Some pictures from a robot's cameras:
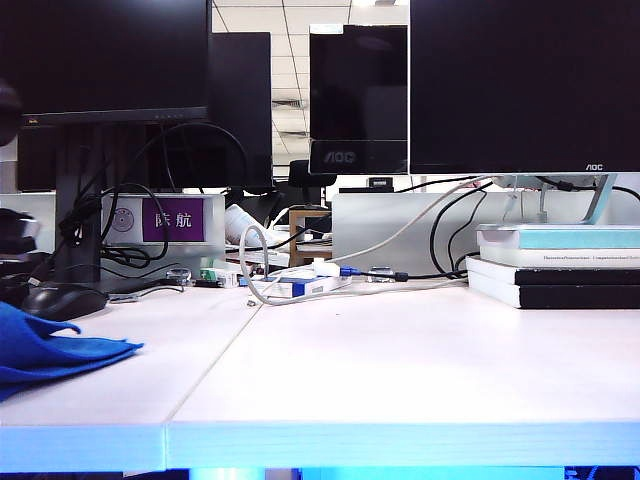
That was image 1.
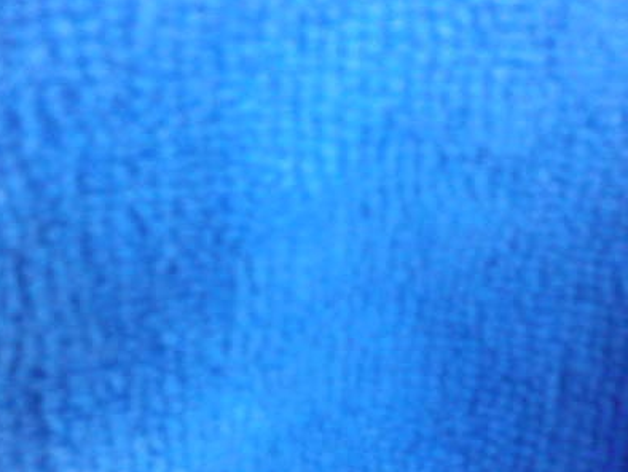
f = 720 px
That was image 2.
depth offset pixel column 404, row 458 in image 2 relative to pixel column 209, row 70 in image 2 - 2.1 cm.
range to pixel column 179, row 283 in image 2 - 8.3 cm.
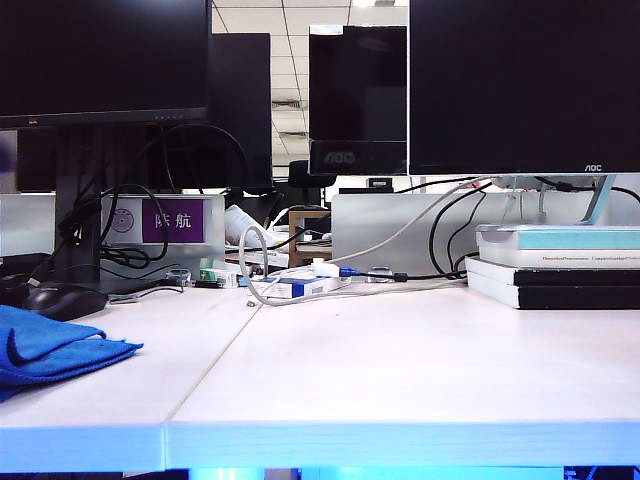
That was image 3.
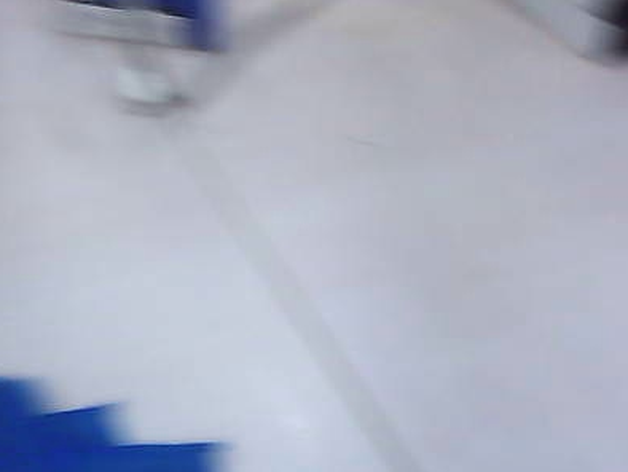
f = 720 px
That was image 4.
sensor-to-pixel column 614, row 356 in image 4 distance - 32.9 cm.
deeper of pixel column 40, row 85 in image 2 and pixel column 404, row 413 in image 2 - Pixel column 404, row 413 in image 2.
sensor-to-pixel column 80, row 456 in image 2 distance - 8.8 cm.
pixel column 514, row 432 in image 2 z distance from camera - 9.6 cm.
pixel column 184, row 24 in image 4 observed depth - 46.6 cm.
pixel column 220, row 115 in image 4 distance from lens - 41.3 cm.
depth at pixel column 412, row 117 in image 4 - 44.1 cm.
